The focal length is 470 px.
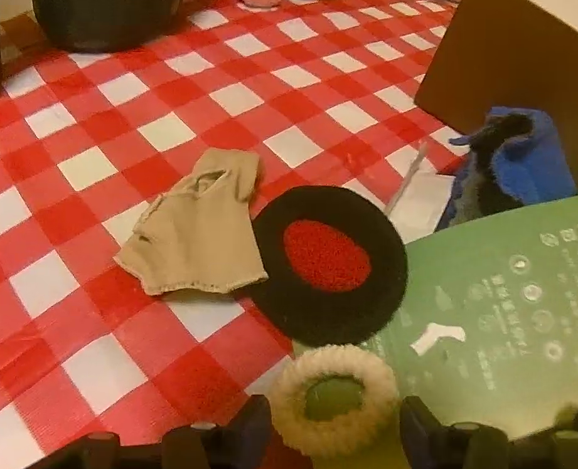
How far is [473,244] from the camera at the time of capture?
0.185 metres

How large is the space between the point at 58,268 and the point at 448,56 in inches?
10.92

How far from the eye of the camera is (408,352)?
0.172 metres

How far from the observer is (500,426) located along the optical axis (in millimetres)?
144

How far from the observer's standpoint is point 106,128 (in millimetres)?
266

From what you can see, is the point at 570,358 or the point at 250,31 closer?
the point at 570,358

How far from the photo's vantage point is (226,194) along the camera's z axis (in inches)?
8.65

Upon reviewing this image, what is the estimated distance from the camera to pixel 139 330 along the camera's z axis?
0.626 feet

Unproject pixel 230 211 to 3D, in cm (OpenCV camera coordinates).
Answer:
(-2.7, -1.1, 21.3)

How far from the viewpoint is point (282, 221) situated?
22.0cm

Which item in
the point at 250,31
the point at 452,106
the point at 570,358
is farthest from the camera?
the point at 250,31

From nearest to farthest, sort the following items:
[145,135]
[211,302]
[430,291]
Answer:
[430,291] < [211,302] < [145,135]

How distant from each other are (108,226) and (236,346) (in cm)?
9.0

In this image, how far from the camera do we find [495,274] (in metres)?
0.175

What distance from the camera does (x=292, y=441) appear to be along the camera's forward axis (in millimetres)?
162

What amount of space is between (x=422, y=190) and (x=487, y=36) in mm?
121

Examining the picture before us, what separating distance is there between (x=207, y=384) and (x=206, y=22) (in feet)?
0.995

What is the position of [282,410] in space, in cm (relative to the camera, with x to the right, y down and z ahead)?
(-0.3, 6.6, 16.6)

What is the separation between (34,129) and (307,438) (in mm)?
238

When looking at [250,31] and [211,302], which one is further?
[250,31]

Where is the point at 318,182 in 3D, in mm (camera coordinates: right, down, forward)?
(17, -30, 267)

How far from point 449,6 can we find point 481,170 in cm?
39.3

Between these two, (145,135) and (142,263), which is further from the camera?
(145,135)
